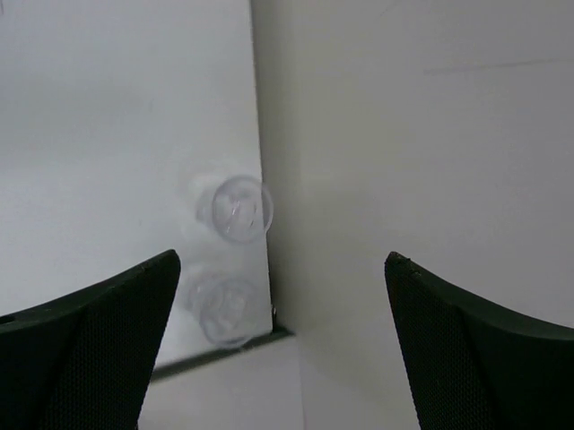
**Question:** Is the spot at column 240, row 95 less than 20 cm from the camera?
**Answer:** No.

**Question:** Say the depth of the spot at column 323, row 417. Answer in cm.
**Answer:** ~41.3 cm.

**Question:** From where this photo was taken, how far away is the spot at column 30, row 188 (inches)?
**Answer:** ~11.8 in.

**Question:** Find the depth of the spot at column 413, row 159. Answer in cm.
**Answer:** ~27.3 cm.

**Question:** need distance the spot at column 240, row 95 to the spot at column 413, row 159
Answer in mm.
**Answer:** ~231 mm.

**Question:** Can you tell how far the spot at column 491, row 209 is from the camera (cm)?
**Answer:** ~22.6 cm.

